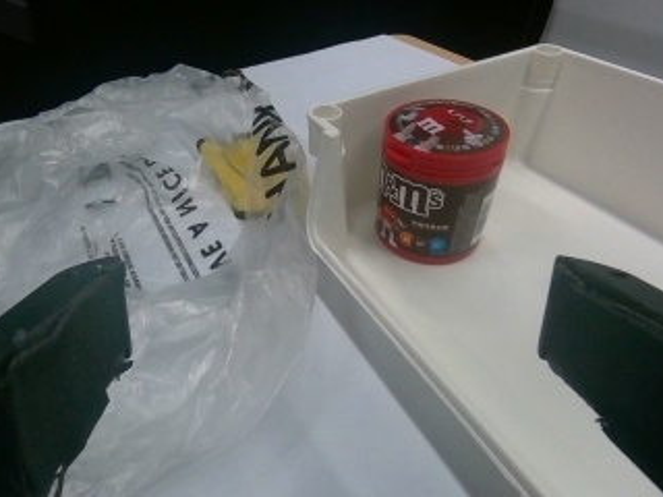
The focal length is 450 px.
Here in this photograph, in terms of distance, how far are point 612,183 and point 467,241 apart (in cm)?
12.1

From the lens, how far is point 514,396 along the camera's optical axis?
20.9cm

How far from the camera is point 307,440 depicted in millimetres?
192

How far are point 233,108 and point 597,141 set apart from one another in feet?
0.835

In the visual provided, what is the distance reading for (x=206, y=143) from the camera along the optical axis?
0.340m

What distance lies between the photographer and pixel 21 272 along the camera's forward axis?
21.2cm

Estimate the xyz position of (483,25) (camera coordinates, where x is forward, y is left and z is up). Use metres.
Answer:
(1.403, -0.459, 0.678)

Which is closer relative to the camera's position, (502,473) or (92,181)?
(502,473)

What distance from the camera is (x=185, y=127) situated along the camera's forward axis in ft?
1.198

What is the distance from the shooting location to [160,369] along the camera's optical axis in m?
0.185

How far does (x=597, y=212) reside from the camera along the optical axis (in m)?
0.310

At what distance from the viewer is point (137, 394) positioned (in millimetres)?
176

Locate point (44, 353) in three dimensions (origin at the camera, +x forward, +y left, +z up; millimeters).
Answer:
(59, 40, -15)

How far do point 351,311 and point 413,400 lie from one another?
5.0 centimetres

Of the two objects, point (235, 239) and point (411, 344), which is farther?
point (235, 239)

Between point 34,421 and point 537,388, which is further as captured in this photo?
point 537,388

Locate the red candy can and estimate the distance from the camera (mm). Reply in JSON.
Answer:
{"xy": [440, 179], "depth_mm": 228}

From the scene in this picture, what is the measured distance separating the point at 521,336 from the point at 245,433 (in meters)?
0.145
